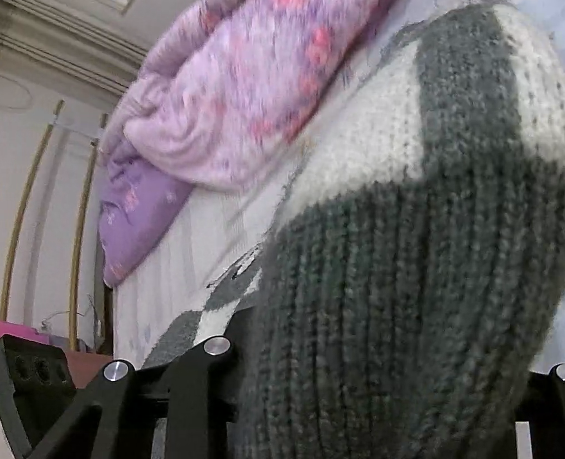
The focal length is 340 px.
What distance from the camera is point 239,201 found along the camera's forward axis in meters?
0.736

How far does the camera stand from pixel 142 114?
1251mm

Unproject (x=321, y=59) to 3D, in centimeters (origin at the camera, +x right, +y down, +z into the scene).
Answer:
(6.1, -29.7, 54.9)

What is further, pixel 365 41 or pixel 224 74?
pixel 224 74

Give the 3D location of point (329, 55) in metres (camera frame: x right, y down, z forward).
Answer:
(0.076, -0.307, 0.548)

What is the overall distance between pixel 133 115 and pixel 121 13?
1971 mm

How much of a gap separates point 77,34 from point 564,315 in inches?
137.08

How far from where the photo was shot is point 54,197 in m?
2.241

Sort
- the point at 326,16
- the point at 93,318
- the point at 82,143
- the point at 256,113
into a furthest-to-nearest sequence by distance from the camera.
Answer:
the point at 82,143
the point at 93,318
the point at 256,113
the point at 326,16

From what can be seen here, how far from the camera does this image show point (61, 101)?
280.8cm

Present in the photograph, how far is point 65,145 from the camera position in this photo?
2562 mm

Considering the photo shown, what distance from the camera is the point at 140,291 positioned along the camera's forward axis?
1150 mm

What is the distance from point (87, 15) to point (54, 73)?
66.2 cm

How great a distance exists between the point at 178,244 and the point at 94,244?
169.8cm

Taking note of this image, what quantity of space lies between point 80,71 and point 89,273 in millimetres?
1943

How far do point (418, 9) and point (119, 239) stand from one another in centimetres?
123.0

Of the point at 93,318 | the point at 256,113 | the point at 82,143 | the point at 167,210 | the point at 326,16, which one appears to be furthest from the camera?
the point at 82,143

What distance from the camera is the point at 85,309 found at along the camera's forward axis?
1.910m

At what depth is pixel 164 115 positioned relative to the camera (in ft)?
3.017

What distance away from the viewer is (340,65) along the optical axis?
588mm

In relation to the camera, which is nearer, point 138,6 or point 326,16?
point 326,16

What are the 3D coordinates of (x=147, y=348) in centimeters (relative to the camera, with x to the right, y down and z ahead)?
(-44.0, 38.1, 99.8)

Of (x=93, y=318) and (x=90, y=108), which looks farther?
(x=90, y=108)
